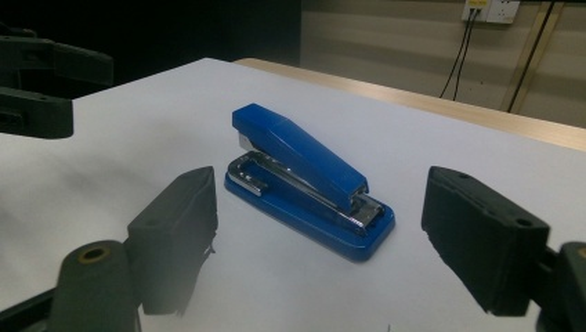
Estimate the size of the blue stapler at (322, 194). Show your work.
True size ≈ 12.9 cm
Endpoints: (240, 143), (387, 235)
Size in pixels = √((387 − 240)² + (235 − 143)²) = 173 px
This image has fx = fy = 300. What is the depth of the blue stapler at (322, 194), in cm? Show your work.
Depth = focal length × true size / size in pixels = 300 × 12.9 / 173 = 22.4 cm
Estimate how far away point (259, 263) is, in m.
0.18
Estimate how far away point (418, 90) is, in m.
1.35
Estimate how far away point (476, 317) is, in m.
0.15
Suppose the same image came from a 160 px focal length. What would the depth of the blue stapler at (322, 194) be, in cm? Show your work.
Depth = focal length × true size / size in pixels = 160 × 12.9 / 173 = 11.9 cm
